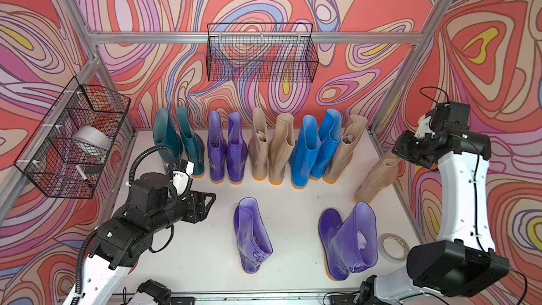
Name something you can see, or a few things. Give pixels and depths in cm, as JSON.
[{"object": "purple boot", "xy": [256, 245], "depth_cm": 60.6}, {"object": "white tape roll in basket", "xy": [88, 134], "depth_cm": 75.6}]
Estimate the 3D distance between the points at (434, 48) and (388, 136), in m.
0.39
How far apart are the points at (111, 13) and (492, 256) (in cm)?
114.4
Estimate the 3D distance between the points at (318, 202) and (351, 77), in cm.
53.4
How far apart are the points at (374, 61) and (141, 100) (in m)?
0.99
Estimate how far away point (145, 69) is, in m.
1.02
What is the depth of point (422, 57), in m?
0.94
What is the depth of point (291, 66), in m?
1.03
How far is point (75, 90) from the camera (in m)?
0.80
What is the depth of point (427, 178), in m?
0.91
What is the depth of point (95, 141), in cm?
74.4
